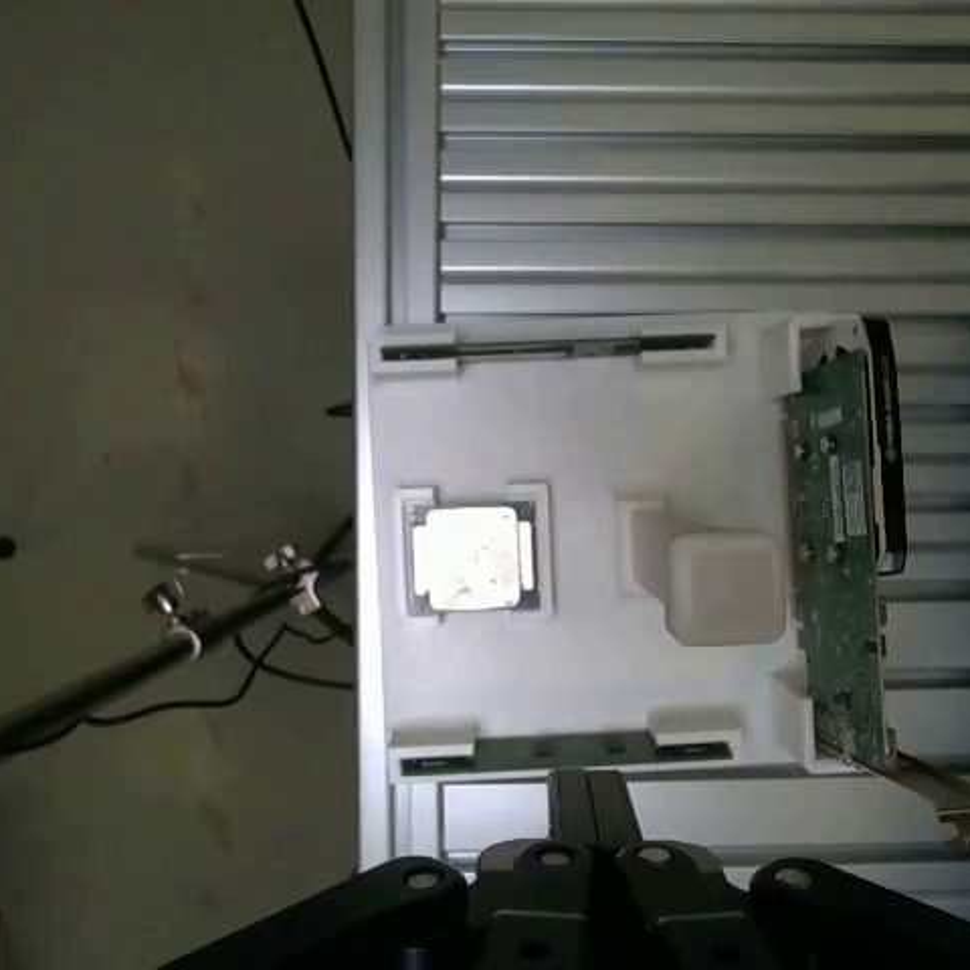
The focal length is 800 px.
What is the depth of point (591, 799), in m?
0.14
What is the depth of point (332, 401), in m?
1.20
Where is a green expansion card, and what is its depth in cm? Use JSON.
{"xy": [827, 415], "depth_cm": 29.8}
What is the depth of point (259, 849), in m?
1.22
